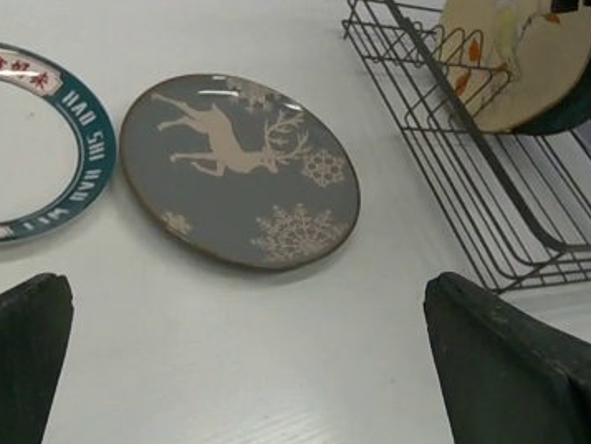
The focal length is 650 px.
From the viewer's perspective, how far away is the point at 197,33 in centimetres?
65.7

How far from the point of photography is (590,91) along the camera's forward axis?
2.063ft

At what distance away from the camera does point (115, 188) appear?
50.0 cm

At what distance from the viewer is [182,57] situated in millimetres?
626

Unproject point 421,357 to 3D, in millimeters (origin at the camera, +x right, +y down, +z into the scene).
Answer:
(100, 107, 520)

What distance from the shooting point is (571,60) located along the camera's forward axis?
616 millimetres

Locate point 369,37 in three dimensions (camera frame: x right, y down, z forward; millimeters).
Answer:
(89, -222, 779)

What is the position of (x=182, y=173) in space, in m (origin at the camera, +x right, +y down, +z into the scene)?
(-0.092, -0.040, 0.528)

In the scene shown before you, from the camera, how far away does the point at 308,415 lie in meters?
0.45

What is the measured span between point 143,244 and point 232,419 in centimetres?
14.4

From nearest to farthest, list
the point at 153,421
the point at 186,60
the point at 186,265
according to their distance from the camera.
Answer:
the point at 153,421
the point at 186,265
the point at 186,60

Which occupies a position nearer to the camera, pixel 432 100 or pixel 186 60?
pixel 186 60

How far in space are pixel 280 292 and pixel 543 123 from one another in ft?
1.14

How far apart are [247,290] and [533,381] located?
407mm

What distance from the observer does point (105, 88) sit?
0.56 m

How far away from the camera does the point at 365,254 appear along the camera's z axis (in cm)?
56.3

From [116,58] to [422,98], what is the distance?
320mm

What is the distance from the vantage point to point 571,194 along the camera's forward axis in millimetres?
742

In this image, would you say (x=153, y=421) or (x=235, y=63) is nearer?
(x=153, y=421)

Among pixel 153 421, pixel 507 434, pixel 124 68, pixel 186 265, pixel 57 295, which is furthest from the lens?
pixel 124 68

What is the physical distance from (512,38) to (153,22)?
0.37 meters

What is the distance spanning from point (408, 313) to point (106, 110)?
1.004ft
